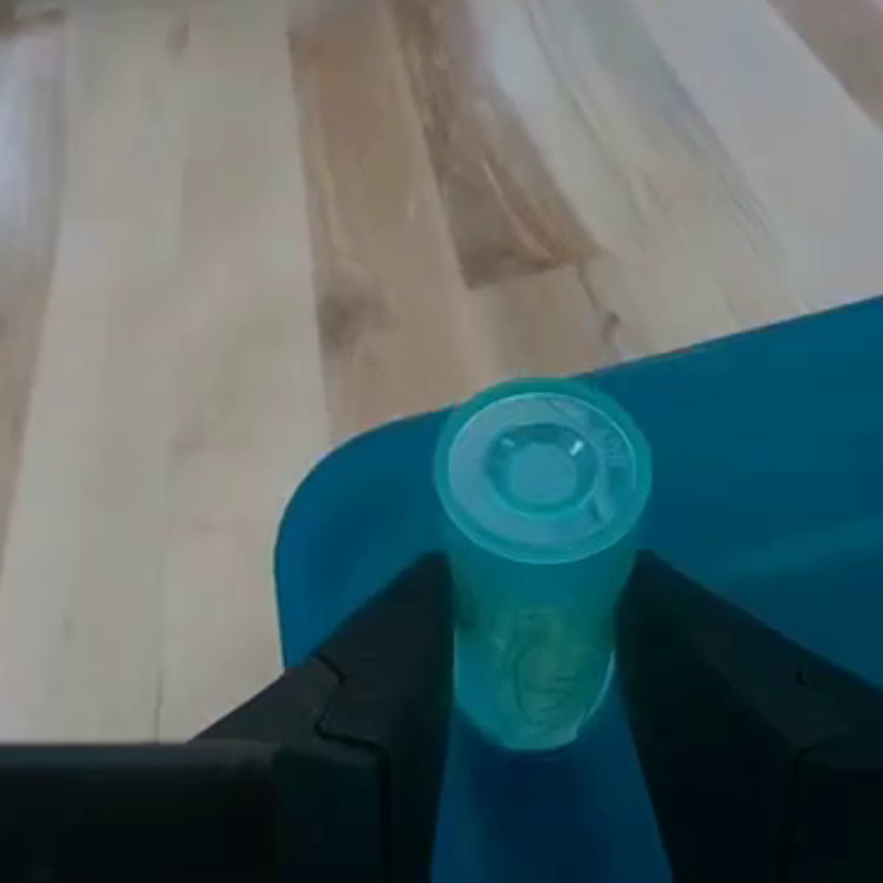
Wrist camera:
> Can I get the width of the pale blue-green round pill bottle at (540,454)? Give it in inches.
0.8 in
